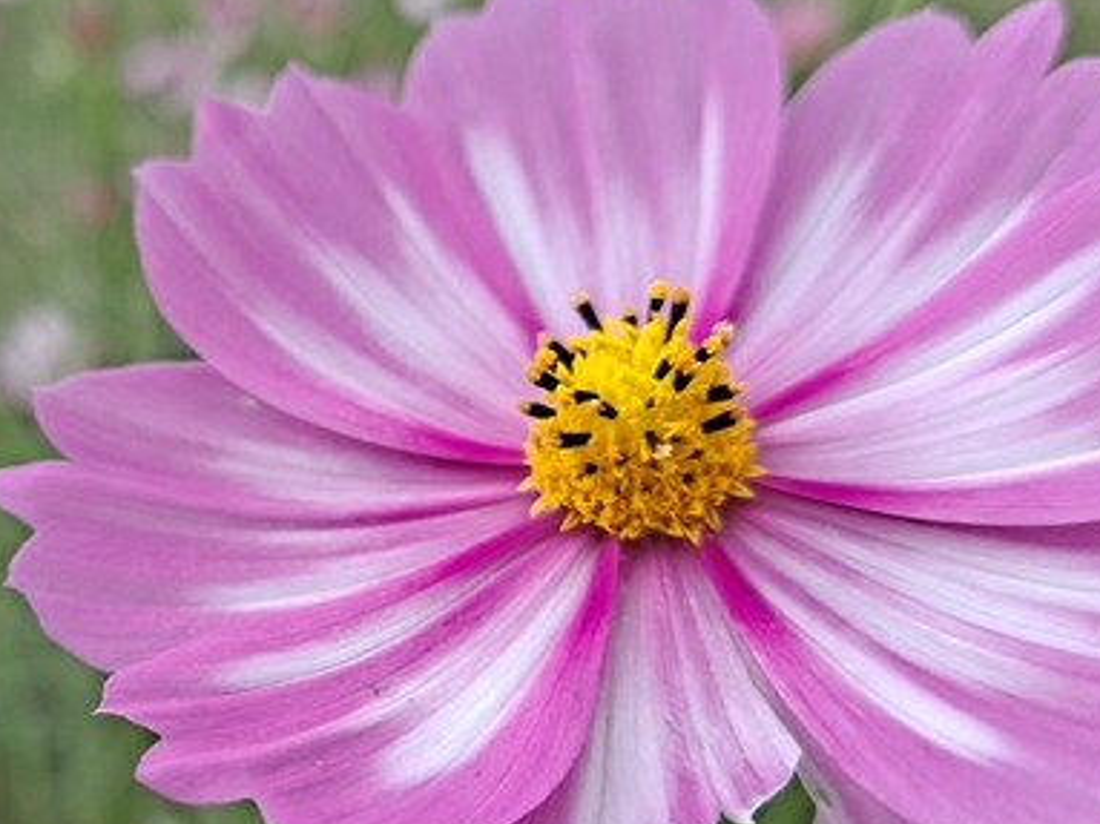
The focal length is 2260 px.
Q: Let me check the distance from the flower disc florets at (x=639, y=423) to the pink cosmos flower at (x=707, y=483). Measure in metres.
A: around 0.007 metres
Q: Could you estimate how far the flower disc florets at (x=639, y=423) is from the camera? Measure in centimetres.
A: around 12.6 centimetres
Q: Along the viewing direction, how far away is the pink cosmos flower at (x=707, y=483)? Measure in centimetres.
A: around 13.0 centimetres
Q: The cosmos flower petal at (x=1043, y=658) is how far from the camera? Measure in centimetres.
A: around 11.2 centimetres
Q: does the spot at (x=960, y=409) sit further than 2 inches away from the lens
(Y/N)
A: Y
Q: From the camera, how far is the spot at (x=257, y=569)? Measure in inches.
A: around 4.9 inches
